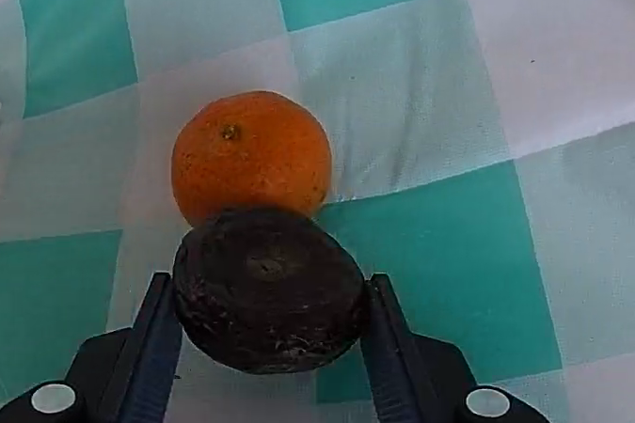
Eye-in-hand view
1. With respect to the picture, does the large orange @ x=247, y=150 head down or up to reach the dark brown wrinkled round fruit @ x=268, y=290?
Down
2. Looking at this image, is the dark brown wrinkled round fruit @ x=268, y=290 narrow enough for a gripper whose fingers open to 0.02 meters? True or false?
False
